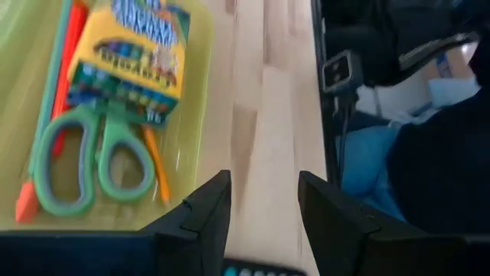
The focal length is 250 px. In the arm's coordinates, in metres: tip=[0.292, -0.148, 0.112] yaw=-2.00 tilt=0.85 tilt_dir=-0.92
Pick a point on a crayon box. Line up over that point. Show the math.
Crayon box: at (128, 60)
Spot straight below the gripper: (183, 212)
Offset right in the image ≈ -0.069 m
Offset up in the image ≈ 0.100 m
Image right, in the arm's axes = (cos(yaw), sin(yaw)) = (cos(-2.00), sin(-2.00)) = (-0.416, -0.909)
Image up, in the arm's axes = (-sin(yaw), cos(yaw)) = (0.909, -0.416)
Move = offset right × image right + offset up × image up = -0.069 × (-0.416, -0.909) + 0.100 × (0.909, -0.416) = (0.120, 0.021) m
Goal = tip + move = (0.292, -0.148) + (0.120, 0.021) = (0.412, -0.127) m
Distance to move = √(0.120² + 0.021²) = 0.122 m
Lined up already (within 0.02 m)? 0.122 ≥ 0.02, so no
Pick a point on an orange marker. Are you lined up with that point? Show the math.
Orange marker: at (150, 140)
Spot straight below the gripper: (183, 212)
Offset right in the image ≈ -0.040 m
Offset up in the image ≈ 0.056 m
Image right, in the arm's axes = (cos(yaw), sin(yaw)) = (cos(-2.00), sin(-2.00)) = (-0.416, -0.909)
Image up, in the arm's axes = (-sin(yaw), cos(yaw)) = (0.909, -0.416)
Move = offset right × image right + offset up × image up = -0.040 × (-0.416, -0.909) + 0.056 × (0.909, -0.416) = (0.068, 0.013) m
Goal = tip + move = (0.292, -0.148) + (0.068, 0.013) = (0.360, -0.135) m
Distance to move = √(0.068² + 0.013²) = 0.069 m
Lined up (within 0.02 m)? 0.069 ≥ 0.02, so no
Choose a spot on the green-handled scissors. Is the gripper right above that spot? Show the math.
Green-handled scissors: at (82, 116)
Spot straight below the gripper: (183, 212)
Offset right in the image ≈ -0.093 m
Offset up in the image ≈ 0.063 m
Image right, in the arm's axes = (cos(yaw), sin(yaw)) = (cos(-2.00), sin(-2.00)) = (-0.416, -0.909)
Image up, in the arm's axes = (-sin(yaw), cos(yaw)) = (0.909, -0.416)
Move = offset right × image right + offset up × image up = -0.093 × (-0.416, -0.909) + 0.063 × (0.909, -0.416) = (0.096, 0.058) m
Goal = tip + move = (0.292, -0.148) + (0.096, 0.058) = (0.388, -0.090) m
Distance to move = √(0.096² + 0.058²) = 0.112 m
Lined up (within 0.02 m)? 0.112 ≥ 0.02, so no
